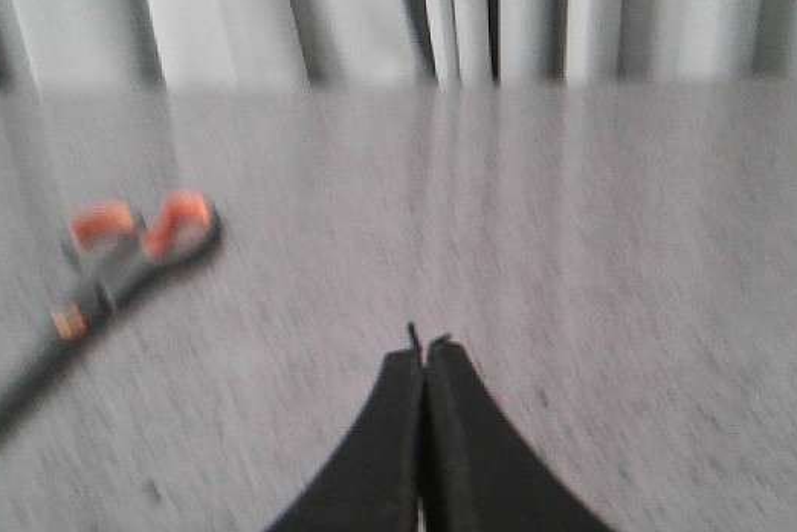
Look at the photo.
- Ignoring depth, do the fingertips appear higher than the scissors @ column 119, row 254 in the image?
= no
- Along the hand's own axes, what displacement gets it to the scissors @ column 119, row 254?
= left: 14.6 cm / down: 8.1 cm / forward: 23.3 cm
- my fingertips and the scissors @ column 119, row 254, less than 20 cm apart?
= no
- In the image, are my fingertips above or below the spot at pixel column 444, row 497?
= above
